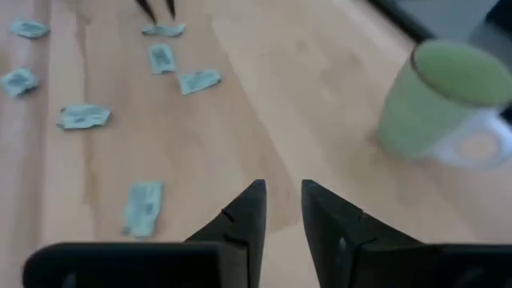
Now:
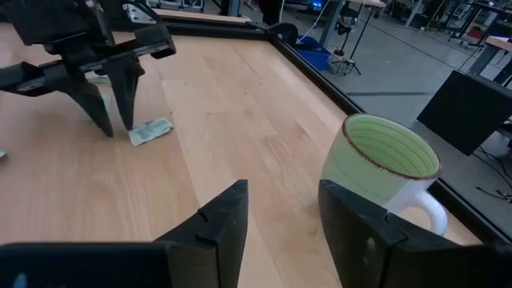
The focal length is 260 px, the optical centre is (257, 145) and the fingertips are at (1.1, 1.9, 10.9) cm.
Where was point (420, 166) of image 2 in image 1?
[493, 91]
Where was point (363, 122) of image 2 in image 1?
[436, 52]
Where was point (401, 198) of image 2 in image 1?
[468, 127]
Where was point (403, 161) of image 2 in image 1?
[476, 86]
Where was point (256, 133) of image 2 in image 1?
[311, 66]
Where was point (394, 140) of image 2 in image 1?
[465, 65]
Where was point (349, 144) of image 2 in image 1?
[417, 77]
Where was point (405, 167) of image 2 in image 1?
[476, 92]
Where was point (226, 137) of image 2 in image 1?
[282, 74]
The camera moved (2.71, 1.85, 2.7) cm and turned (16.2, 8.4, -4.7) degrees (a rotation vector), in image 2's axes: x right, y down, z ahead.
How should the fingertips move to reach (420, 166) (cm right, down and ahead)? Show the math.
Same point in image 1: (493, 91)
Lens distortion: small, but there's too little parallax to triangulate reliably
Depth ≈ 22.8 cm
Right of the camera = (x - centre x) × depth / focal length = (420 - 257) × 22.8 / 260 = 14.3 cm
Down from the camera = (y - centre y) × depth / focal length = (166 - 145) × 22.8 / 260 = 1.8 cm
Offset = (right, down, depth) - fingertips = (14.3, 1.8, 22.8) - (1.1, 1.9, 10.9) = (13.2, -0.1, 11.9) cm
Between the fingers? no
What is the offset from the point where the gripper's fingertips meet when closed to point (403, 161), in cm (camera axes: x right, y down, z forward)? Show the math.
Same point in image 1: (476, 86)
Lens distortion: small
Without the rotation = (476, 86) rotated by (-16.2, -8.4, 4.7) degrees = (416, 177)
Shift in y = 177 - 161 = 16 px
Pixels from centre = 177 - 145 = 32 px
Depth = (focal length × move down - pixels from centre × move ahead) / shift = (260 × 1.85 - 32 × 2.7) / 16 = (481 - 86.4) / 16 = 394.6 / 16 = 24.7 cm
Right of the camera = (x - centre x) × depth / focal length = (403 - 257) × 24.7 / 260 = 13.9 cm
Down from the camera = (y - centre y) × depth / focal length = (161 - 145) × 24.7 / 260 = 1.5 cm
Offset = (right, down, depth) - fingertips = (13.9, 1.5, 24.7) - (1.1, 1.9, 10.9) = (12.8, -0.4, 13.8) cm
Between the fingers? no
